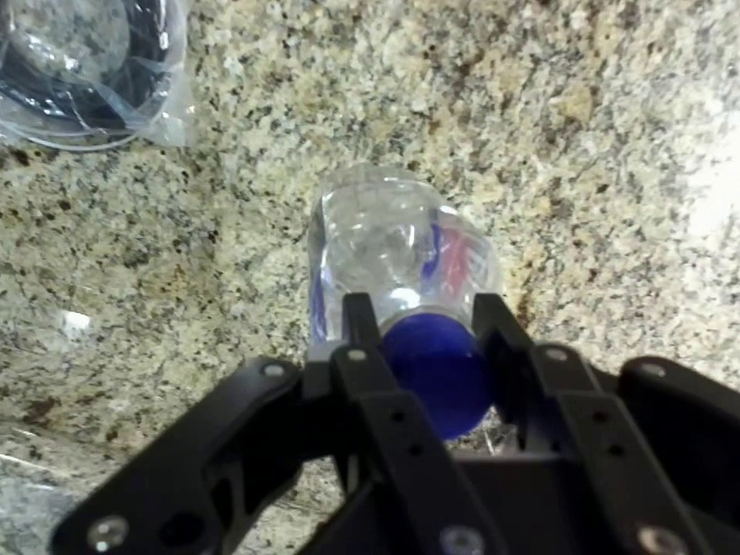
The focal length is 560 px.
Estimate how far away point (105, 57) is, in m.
0.36
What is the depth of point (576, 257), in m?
0.41
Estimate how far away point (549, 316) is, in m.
0.43
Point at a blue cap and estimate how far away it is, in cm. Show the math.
Position in the image: (432, 355)
Endpoints: (403, 318), (482, 418)
Span in the image = sqrt((482 - 403)^2 + (418 - 318)^2) = 127 px
Actual span ≈ 3.3 cm
Distance from the camera = focal length * actual span / span in the image = 560 * 3.3 / 127 = 14.6 cm
